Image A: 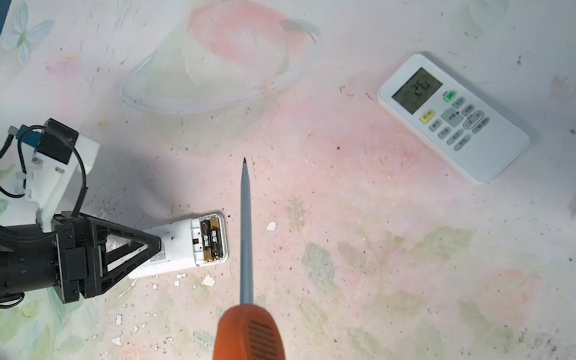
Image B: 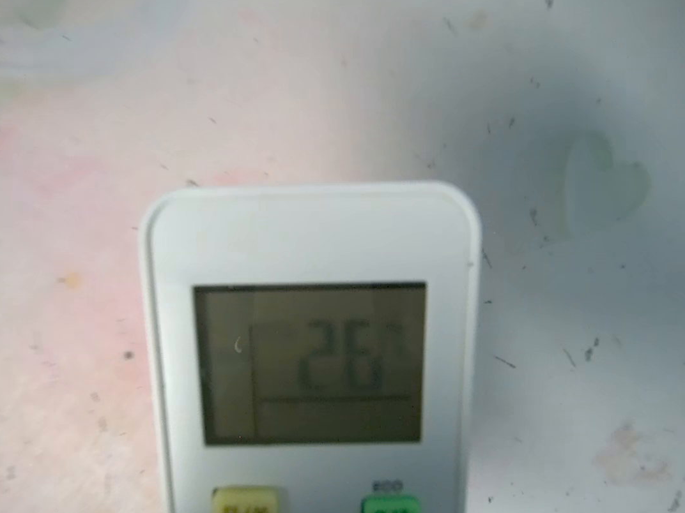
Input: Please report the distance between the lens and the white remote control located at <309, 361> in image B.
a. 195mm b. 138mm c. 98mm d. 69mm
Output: d
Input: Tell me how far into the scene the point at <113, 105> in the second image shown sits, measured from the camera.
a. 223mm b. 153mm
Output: b
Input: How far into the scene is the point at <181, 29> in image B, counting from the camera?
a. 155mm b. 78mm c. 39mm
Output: a
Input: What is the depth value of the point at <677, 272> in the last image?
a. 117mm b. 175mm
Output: b
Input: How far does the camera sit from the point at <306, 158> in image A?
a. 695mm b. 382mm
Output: b
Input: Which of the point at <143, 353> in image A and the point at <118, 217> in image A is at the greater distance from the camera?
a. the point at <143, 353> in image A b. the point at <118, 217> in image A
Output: b
